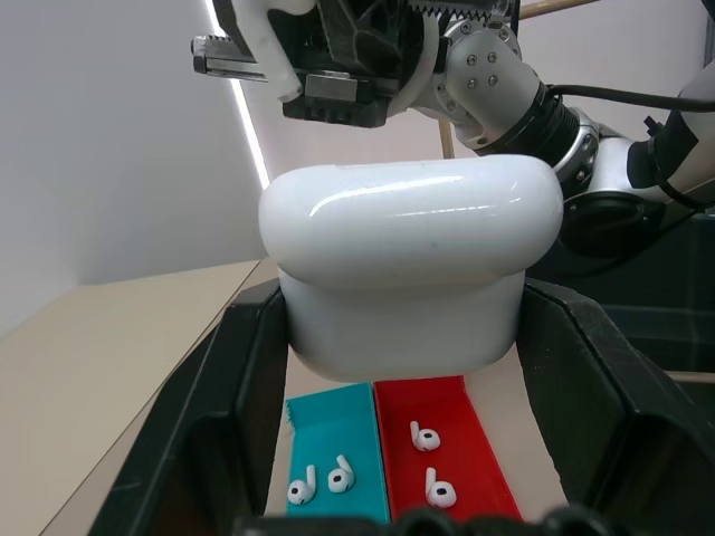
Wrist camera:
Question: camera distance: the tray at pixel (385, 447) less than the point at (522, 217)? (Y/N)
Answer: N

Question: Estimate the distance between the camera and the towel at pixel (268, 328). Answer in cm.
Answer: I'd need a view that shows the towel, and this one doesn't.

Question: How far apart are the point at (318, 276) and the point at (561, 377) in real space, point to point? Answer in cm.
Answer: Approximately 4.5 centimetres

